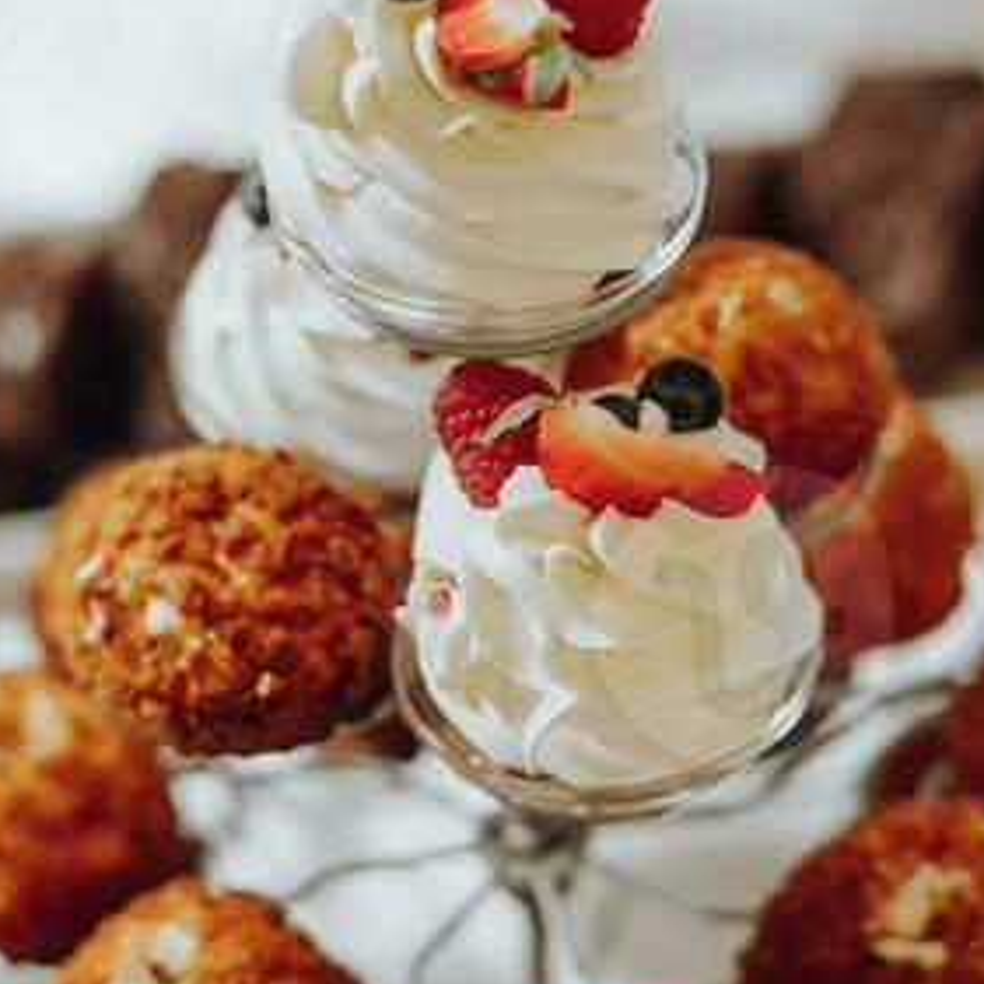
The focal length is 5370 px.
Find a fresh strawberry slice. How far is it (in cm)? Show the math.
Location: (639, 467)
Endpoints: (541, 442), (761, 492)
Size in pixels = √((761 − 541)² + (492 − 442)²) = 226 px
Real size ≈ 3.1 cm
Distance = focal length × real size ÷ size in pixels = 5370 × 3.1 ÷ 226 = 73.7 cm
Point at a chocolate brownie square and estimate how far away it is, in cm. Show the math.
Location: (905, 204)
Endpoints: (898, 71), (915, 386)
Size in pixels = √((915 − 898)² + (386 − 71)²) = 315 px
Real size ≈ 6.4 cm
Distance = focal length × real size ÷ size in pixels = 5370 × 6.4 ÷ 315 = 109.1 cm
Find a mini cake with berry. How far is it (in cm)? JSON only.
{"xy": [477, 117], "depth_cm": 73.8}
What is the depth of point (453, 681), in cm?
75.8
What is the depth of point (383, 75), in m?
0.742
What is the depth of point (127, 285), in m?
1.064
